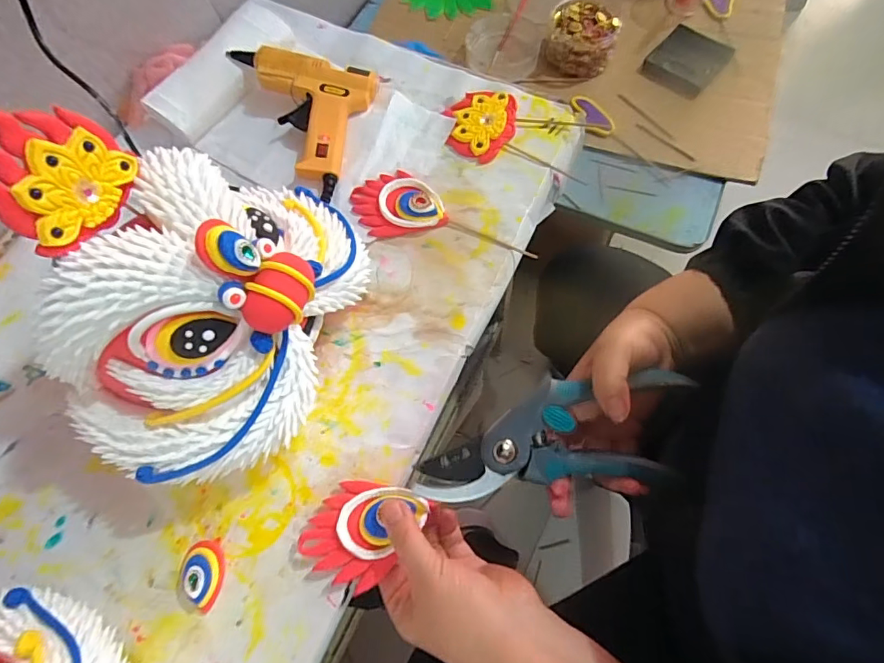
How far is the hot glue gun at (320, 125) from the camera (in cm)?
48.0
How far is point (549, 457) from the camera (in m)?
0.32
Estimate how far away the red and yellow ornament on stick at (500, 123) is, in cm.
48.2
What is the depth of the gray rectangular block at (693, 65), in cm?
72.0
